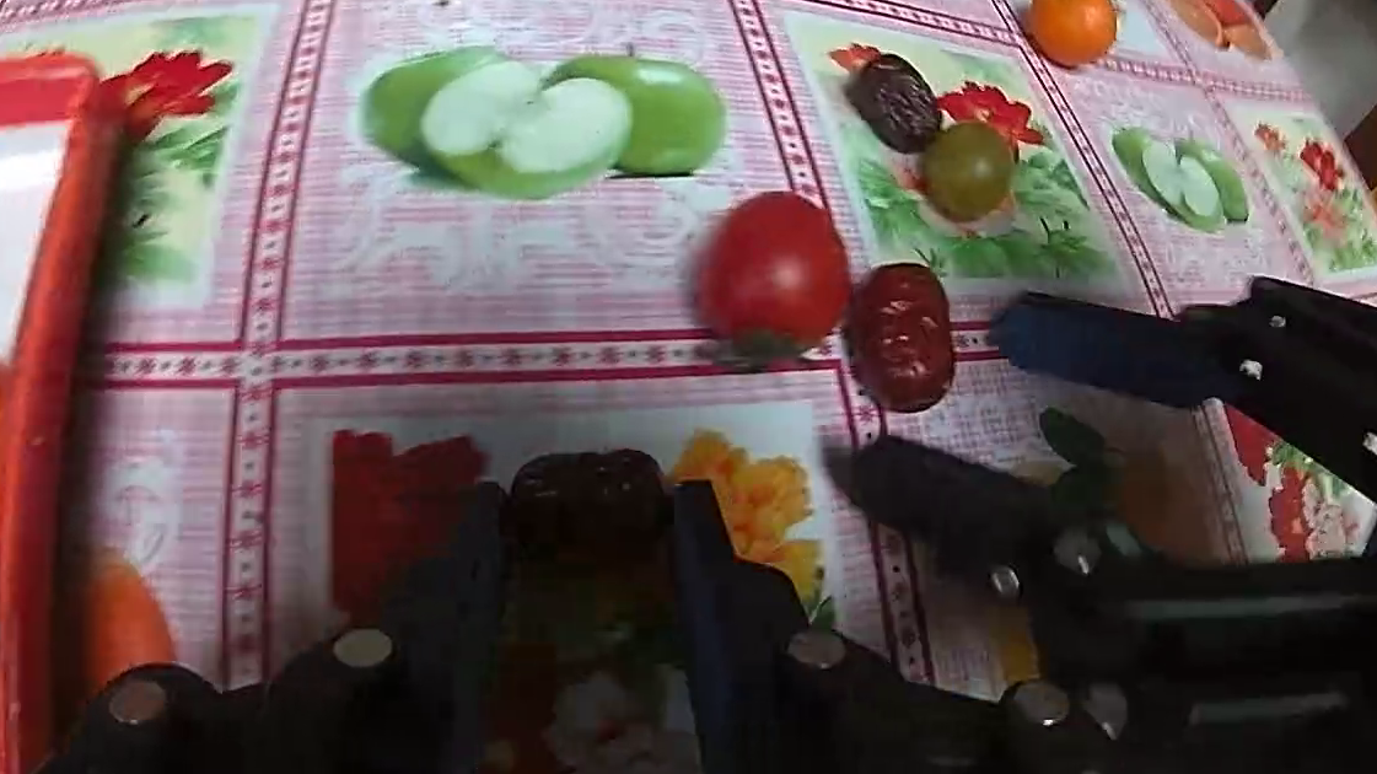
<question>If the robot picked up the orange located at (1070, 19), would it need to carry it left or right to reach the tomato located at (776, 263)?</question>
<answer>left</answer>
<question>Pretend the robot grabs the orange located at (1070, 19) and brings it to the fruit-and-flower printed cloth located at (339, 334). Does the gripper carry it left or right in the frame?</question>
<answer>left</answer>
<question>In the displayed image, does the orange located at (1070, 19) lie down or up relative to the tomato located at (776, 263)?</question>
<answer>up</answer>
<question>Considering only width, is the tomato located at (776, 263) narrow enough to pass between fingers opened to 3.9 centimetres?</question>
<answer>yep</answer>
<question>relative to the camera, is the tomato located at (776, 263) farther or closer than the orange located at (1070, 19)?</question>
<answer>closer</answer>
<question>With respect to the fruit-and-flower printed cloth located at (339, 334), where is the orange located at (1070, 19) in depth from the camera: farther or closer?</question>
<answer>farther</answer>
